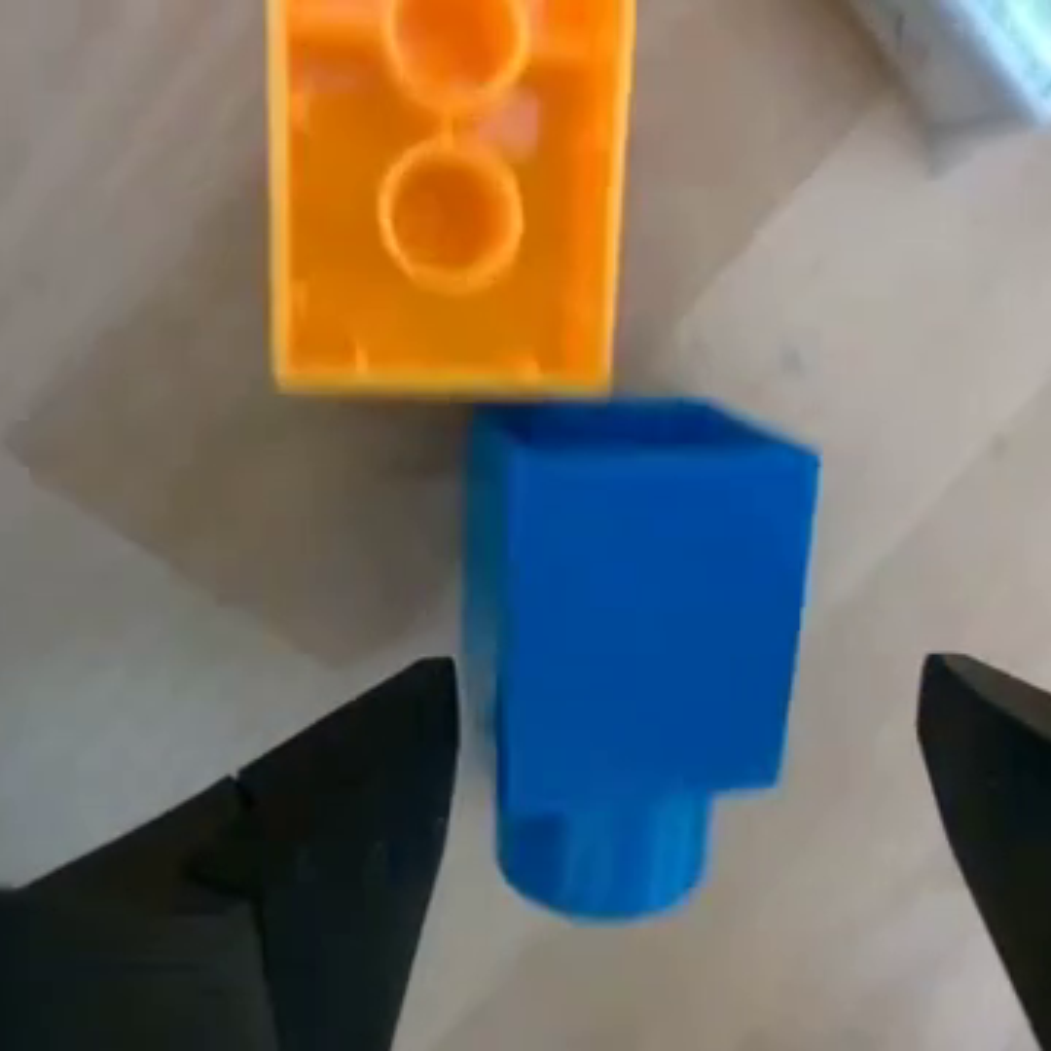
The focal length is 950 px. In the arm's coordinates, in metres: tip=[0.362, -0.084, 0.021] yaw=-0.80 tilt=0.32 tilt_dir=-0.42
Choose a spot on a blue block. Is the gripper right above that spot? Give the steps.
Blue block: pixel (634, 632)
Spot straight below the gripper: (684, 692)
Error right in the image: about -0.011 m
Error up in the image: about 0.013 m
Image right, in the arm's axes = (cos(yaw), sin(yaw)) = (cos(-0.80), sin(-0.80)) = (0.697, -0.717)
Image up, in the arm's axes = (-sin(yaw), cos(yaw)) = (0.717, 0.697)
Move = error right * image right + error up * image up = -0.011 * (0.697, -0.717) + 0.013 * (0.717, 0.697) = (0.002, 0.017) m
New position = tip + move = (0.362, -0.084) + (0.002, 0.017) = (0.364, -0.067) m
Length of the move = sqrt(0.002^2 + 0.017^2) = 0.017 m
Lined up (within 0.02 m)? 0.017 < 0.02, so yes
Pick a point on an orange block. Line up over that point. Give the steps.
Orange block: pixel (445, 191)
Spot straight below the gripper: (684, 692)
Error right in the image: about -0.027 m
Error up in the image: about 0.053 m
Image right, in the arm's axes = (cos(yaw), sin(yaw)) = (cos(-0.80), sin(-0.80)) = (0.697, -0.717)
Image up, in the arm's axes = (-sin(yaw), cos(yaw)) = (0.717, 0.697)
Move = error right * image right + error up * image up = -0.027 * (0.697, -0.717) + 0.053 * (0.717, 0.697) = (0.019, 0.056) m
New position = tip + move = (0.362, -0.084) + (0.019, 0.056) = (0.381, -0.028) m
Length of the move = sqrt(0.019^2 + 0.056^2) = 0.059 m
Lined up already (within 0.02 m)? 0.059 >= 0.02, so no
